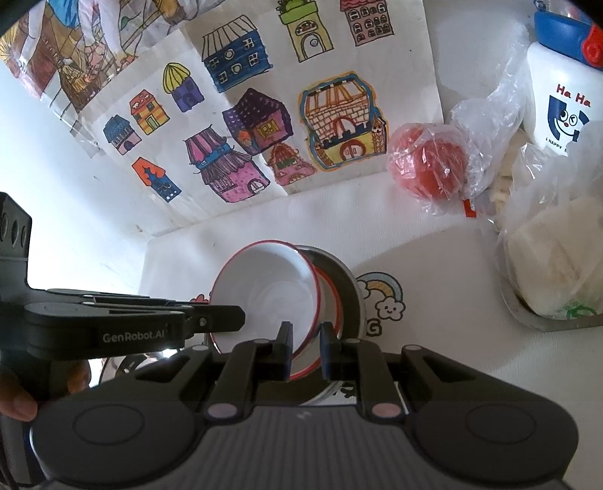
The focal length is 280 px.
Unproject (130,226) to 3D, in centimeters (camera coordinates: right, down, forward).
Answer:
(-29.2, -6.0, 39.9)

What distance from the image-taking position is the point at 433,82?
0.644 feet

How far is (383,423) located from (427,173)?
196mm

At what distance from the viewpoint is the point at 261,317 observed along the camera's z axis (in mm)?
181

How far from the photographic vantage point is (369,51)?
18.2cm

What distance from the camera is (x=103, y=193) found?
0.33 m

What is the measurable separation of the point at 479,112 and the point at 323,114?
0.14 m

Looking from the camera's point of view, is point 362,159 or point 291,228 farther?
point 291,228

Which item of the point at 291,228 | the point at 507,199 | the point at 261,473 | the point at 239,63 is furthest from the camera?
the point at 291,228

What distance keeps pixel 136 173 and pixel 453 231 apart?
0.37m

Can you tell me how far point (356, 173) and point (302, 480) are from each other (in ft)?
0.95

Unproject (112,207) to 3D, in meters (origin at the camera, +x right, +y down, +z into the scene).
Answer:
(-0.305, -0.086, 0.359)

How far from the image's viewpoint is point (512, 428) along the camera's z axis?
1.56 inches

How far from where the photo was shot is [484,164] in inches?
6.92

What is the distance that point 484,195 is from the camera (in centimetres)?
19.2

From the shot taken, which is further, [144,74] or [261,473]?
[144,74]

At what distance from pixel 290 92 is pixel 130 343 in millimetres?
233

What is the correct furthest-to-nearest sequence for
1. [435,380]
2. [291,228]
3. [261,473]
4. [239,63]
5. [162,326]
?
1. [291,228]
2. [239,63]
3. [162,326]
4. [435,380]
5. [261,473]

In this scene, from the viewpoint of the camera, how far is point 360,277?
236 mm

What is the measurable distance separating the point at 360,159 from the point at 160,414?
28.0 cm

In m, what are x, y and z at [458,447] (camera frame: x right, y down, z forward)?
(0.030, 0.036, 0.039)

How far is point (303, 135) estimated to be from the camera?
25.9 cm
